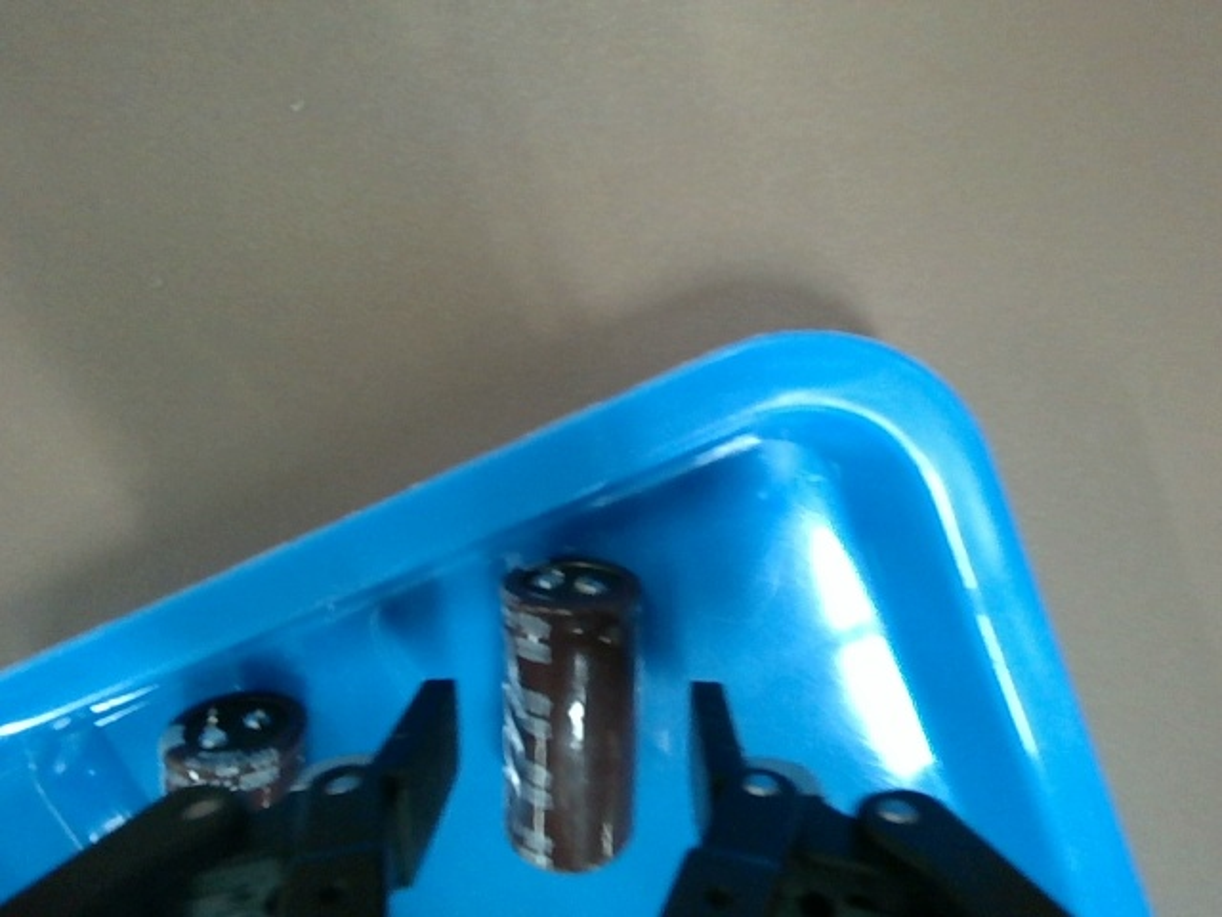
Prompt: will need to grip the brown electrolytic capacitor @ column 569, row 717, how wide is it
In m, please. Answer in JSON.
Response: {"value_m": 0.027}

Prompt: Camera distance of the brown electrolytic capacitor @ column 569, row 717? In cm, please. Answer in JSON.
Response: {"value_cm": 15.1}

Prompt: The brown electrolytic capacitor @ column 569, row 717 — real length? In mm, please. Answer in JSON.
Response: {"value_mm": 69}

